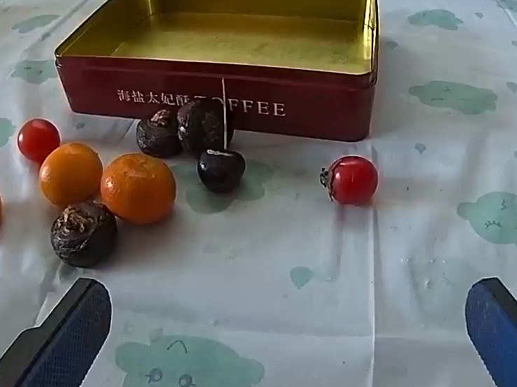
If y increases upward from the bottom of the image, is the y of the dark wrinkly fruit located at <83, 234> minus the y of the red tomato located at <37, 137> positive or negative? -> Negative
Where, right or left, would the dark wrinkly fruit located at <83, 234> be in a left-right mirrored copy of the picture? -> Right
Would pulling the round orange located at <137, 184> toward the small red fruit located at <351, 178> mean dragging it to the right in the image? -> Yes
If the red tomato located at <37, 137> and the small red fruit located at <351, 178> were accidentally swapped, on which side of the red tomato located at <37, 137> would the small red fruit located at <351, 178> then be, left or right? -> Left
The arm sets a ruler down so it separates the round orange located at <137, 184> from the red tomato located at <37, 137>. Which side of the ruler is the red tomato located at <37, 137> on in the image, right or left? -> Left
